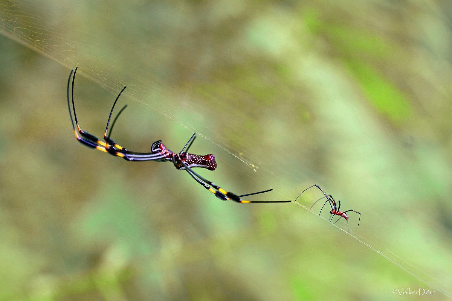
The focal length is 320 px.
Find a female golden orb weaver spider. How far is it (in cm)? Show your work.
Location: (156, 151)
Opposite edges: (69, 113), (289, 201)
Span in the image = √((289 - 69)² + (201 - 113)²) = 237 px
Physical span ≈ 10.2 cm
Depth = focal length × physical span / span in the image = 320 × 10.2 / 237 = 13.8 cm
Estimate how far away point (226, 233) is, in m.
0.143
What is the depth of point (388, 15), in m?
0.159
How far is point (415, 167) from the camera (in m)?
0.139
